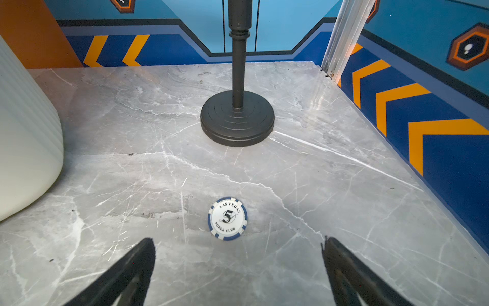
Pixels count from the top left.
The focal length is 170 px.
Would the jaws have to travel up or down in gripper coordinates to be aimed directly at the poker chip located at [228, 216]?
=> Down.
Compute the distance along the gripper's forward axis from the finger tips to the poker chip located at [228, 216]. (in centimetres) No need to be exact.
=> About 6 cm.
